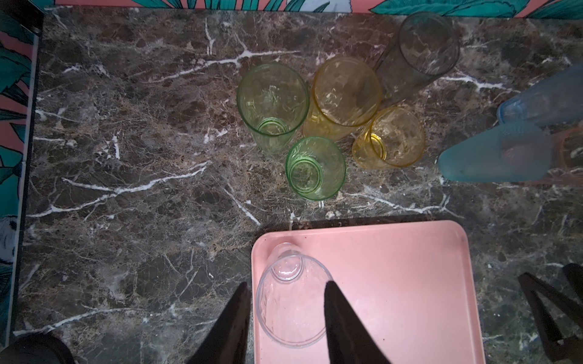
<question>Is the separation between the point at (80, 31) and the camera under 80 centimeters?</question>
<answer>Yes.</answer>
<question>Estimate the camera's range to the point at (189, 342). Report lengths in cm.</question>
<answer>Approx. 32.2 centimeters.</answer>
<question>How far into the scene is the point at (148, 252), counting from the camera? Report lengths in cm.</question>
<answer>Approx. 33.3 centimeters.</answer>
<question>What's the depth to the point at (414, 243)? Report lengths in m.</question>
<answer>Approx. 0.366 meters.</answer>
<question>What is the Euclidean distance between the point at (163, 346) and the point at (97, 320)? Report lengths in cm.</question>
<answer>Approx. 10.9 centimeters.</answer>
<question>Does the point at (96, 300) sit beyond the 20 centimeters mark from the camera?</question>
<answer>Yes.</answer>
